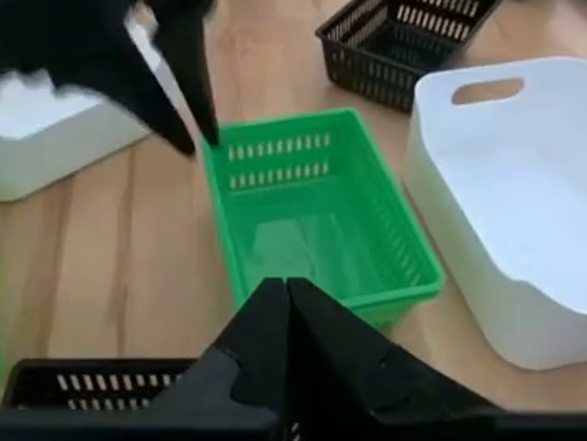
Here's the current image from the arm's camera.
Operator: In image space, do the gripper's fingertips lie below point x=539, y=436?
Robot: No.
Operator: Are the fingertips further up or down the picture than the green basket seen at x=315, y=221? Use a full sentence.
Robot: The fingertips are further down in the picture.
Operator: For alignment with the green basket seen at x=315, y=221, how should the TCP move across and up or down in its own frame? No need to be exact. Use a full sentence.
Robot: The gripper should go 5 centimetres to the right and 9 centimetres down.
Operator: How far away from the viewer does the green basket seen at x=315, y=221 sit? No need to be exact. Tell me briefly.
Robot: Around 38 centimetres.
